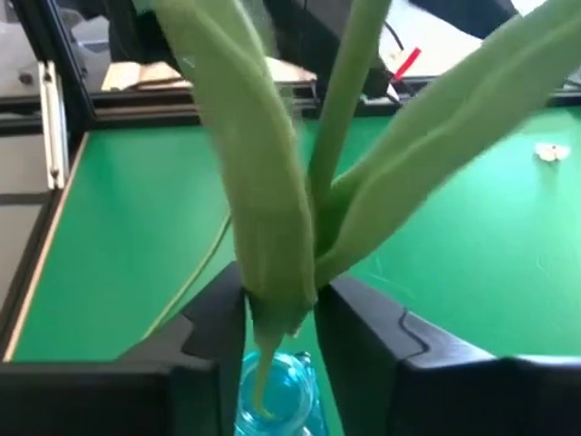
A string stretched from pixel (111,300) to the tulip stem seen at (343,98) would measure 13.8 in.
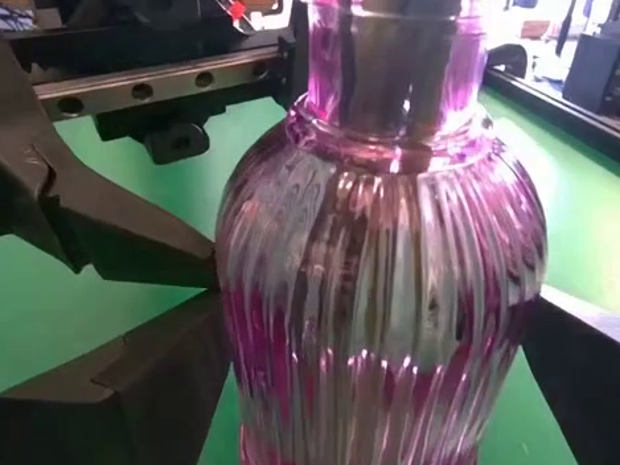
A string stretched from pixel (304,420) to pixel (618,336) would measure 2.4 in.
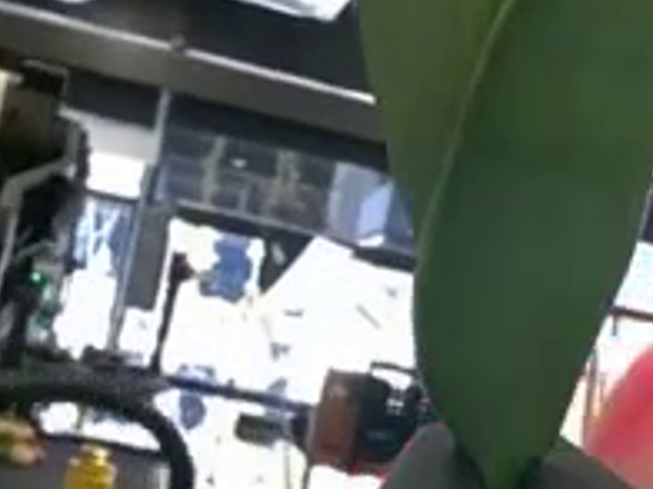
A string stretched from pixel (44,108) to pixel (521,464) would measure 14.7 in.
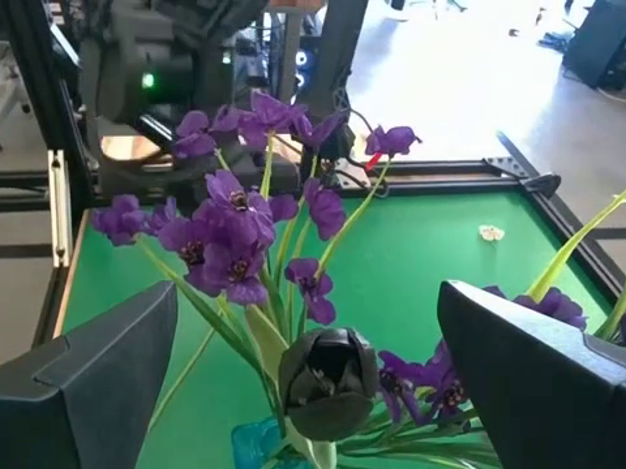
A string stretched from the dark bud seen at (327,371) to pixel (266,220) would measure 2.7 in.
